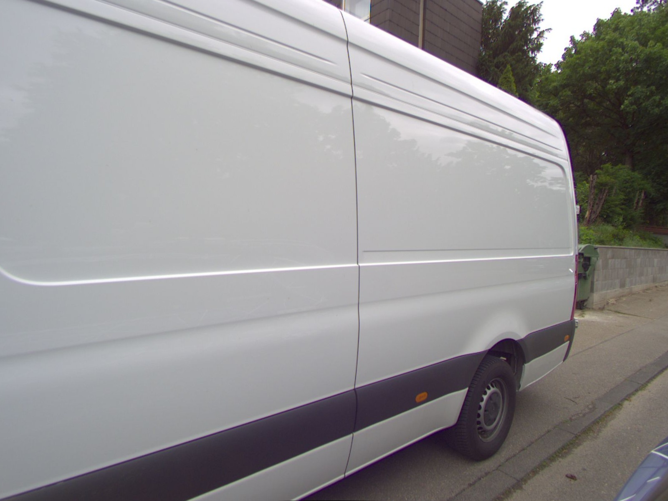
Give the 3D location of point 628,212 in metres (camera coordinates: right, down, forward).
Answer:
(13.75, -1.72, 19.35)

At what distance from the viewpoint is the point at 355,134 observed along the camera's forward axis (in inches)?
66.8

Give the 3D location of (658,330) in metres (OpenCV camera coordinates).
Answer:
(5.64, 1.32, 7.25)

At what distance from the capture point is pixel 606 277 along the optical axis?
988cm

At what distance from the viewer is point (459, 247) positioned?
2572 mm

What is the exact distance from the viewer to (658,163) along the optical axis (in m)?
22.9

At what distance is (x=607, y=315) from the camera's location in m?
8.38

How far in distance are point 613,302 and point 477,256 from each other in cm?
921

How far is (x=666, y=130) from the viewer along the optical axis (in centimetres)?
2531

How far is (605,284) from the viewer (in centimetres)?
1000

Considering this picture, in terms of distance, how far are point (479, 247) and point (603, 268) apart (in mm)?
8930

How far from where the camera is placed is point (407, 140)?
209cm

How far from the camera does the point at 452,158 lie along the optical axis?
253 centimetres

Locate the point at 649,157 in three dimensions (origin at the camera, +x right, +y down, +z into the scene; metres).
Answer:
(17.98, -5.11, 23.60)

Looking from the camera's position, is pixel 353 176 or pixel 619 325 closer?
pixel 353 176

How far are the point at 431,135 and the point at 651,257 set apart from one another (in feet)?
44.6

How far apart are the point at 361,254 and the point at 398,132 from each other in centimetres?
63

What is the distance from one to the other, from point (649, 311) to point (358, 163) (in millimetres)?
10201

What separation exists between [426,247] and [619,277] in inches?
422
